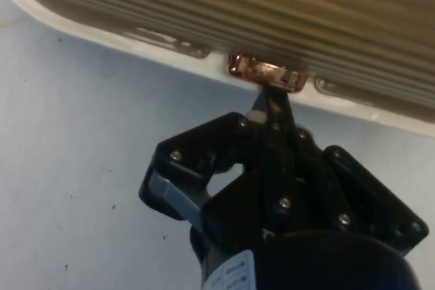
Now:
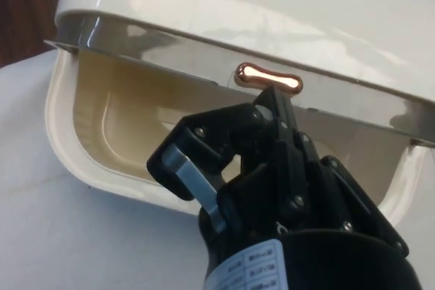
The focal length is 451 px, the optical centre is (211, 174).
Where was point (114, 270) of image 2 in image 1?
[102, 156]
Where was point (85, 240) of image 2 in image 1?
[59, 116]
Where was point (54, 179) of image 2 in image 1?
[8, 26]
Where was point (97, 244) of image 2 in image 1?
[77, 121]
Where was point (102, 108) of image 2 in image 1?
out of view
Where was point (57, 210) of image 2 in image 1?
[16, 71]
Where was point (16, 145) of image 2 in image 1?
out of view
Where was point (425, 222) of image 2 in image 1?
out of view
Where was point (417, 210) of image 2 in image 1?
out of view
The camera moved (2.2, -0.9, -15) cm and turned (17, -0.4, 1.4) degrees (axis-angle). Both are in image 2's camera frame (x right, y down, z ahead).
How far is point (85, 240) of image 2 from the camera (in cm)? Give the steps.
Same point in image 1: (59, 116)
Lens distortion: small
Without the rotation = (59, 116) rotated by (-17, 0.4, -1.4) degrees = (62, 255)
Parallax in x = 62 - 85 = -23 px
Pixels from centre = 62 - 211 = -149 px
Depth = (focal length × move right - pixels from centre × move ahead) / parallax = (451 × 2.2 - (-149) × (-15)) / (-23) = (992.2 - 2235) / (-23) = -1242.8 / (-23) = 54.0 cm
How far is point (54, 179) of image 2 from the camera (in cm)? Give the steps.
Same point in image 1: (8, 26)
Lens distortion: small
Without the rotation = (8, 26) rotated by (-17, 0.4, -1.4) degrees = (20, 170)
Parallax in x = 20 - 54 = -34 px
Pixels from centre = 20 - 211 = -191 px
Depth = (focal length × move right - pixels from centre × move ahead) / parallax = (451 × 2.2 - (-191) × (-15)) / (-34) = (992.2 - 2865) / (-34) = -1872.8 / (-34) = 55.1 cm
